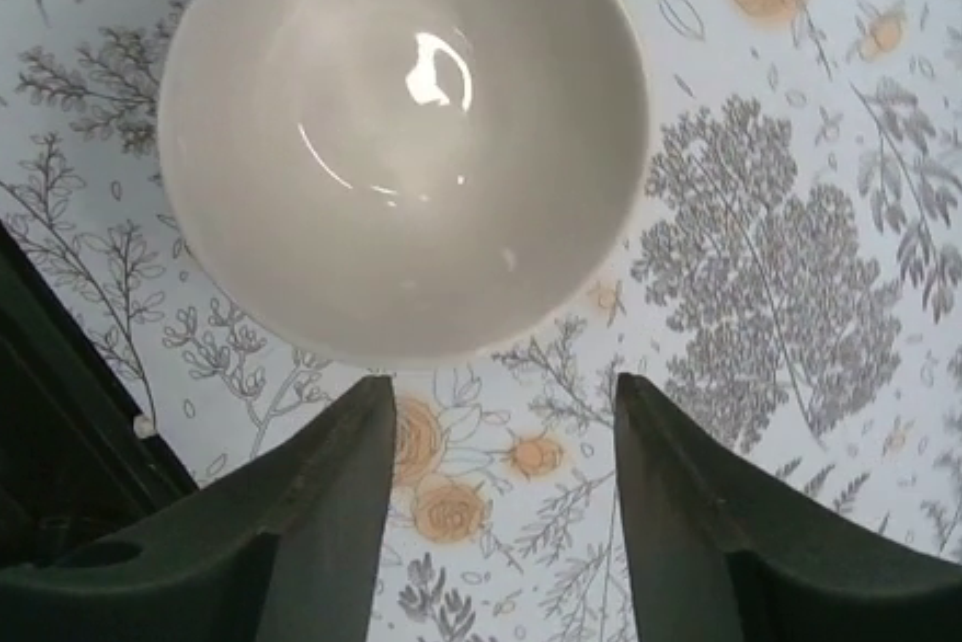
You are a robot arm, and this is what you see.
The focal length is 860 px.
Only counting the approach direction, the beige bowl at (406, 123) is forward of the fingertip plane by 4.9 inches.
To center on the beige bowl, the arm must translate left.
